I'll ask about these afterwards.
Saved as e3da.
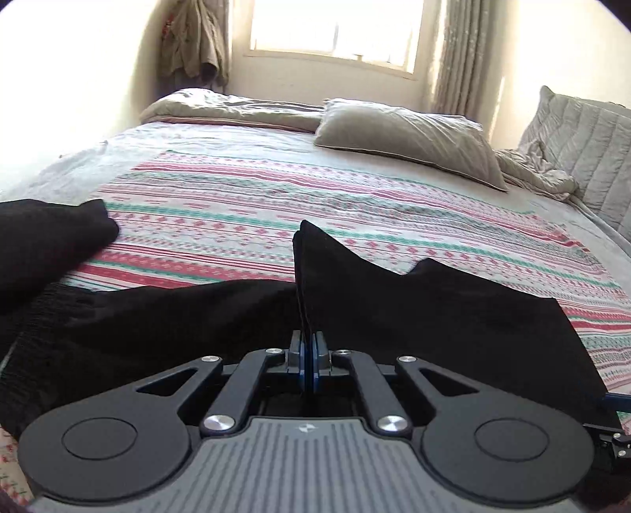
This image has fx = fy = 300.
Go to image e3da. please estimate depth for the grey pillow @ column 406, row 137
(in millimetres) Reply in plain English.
Somewhere near 785 millimetres.
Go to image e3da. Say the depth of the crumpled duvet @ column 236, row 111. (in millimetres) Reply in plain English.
The crumpled duvet @ column 236, row 111 sits about 1003 millimetres away.
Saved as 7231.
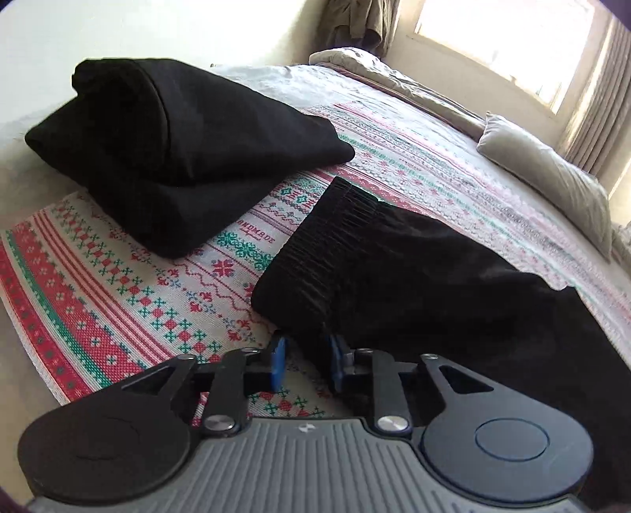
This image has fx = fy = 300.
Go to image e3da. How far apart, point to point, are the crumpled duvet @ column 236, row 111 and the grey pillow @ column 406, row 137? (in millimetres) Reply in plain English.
That's roughly 649 millimetres.
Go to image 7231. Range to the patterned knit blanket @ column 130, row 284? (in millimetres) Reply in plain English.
It's 168 millimetres away.
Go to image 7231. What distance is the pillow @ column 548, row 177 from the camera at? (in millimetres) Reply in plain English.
660 millimetres from the camera.
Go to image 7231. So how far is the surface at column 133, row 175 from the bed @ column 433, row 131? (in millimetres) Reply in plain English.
Roughly 798 millimetres in a straight line.
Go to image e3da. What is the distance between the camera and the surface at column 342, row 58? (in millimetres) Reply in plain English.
I'd say 1901 millimetres.
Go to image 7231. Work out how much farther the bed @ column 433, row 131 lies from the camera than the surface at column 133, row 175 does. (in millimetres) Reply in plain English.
The gap is 534 millimetres.
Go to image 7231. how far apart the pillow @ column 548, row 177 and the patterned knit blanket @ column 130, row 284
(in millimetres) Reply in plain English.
Straight line: 1055 millimetres.
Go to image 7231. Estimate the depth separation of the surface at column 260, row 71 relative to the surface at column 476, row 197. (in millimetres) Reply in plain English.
It's 183 millimetres farther away.
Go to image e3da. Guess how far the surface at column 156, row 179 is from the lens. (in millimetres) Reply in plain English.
Approximately 453 millimetres.
